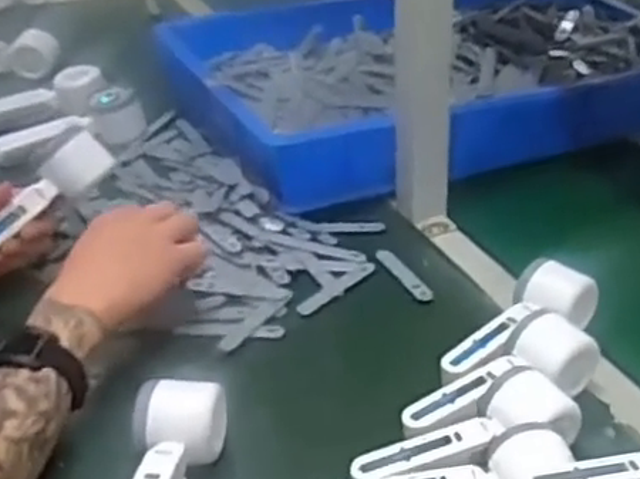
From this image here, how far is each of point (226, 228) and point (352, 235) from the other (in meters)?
0.119

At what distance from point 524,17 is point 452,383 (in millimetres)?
613

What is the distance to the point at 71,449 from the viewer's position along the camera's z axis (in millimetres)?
668

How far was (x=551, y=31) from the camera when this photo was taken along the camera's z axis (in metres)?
1.060

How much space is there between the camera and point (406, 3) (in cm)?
81.8

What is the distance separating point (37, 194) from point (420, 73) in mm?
354

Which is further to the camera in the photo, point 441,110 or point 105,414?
point 441,110

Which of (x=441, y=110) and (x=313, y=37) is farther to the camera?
(x=313, y=37)

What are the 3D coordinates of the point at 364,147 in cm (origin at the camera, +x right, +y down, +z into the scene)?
(4.6, -9.4, 92.2)

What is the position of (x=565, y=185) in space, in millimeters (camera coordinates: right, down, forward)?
(284, -63, 1026)

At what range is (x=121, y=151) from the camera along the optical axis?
3.498 feet

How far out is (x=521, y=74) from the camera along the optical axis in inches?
39.39

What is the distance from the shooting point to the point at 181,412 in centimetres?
63.9

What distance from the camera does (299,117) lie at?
993 millimetres

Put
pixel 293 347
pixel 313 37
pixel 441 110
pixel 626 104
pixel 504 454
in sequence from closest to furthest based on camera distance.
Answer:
pixel 504 454
pixel 293 347
pixel 441 110
pixel 626 104
pixel 313 37

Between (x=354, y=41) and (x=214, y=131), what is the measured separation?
0.698 ft

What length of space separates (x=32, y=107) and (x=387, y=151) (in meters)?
0.438

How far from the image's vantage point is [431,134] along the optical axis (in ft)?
2.835

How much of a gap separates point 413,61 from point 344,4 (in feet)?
1.102

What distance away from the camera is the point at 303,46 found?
112.8cm

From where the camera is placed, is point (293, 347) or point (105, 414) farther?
point (293, 347)

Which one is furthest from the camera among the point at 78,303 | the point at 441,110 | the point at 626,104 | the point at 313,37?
the point at 313,37

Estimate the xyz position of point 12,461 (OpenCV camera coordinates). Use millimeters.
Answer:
(-189, 138, 587)
